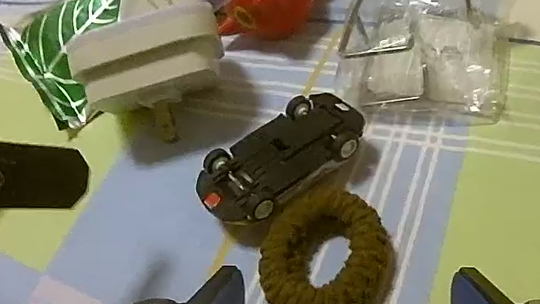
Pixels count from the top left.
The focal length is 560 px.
With respect to the white plug adapter, the black toy car is positioned to the right in the frame.
Vertical direction of the white plug adapter from the black toy car in the frame: up
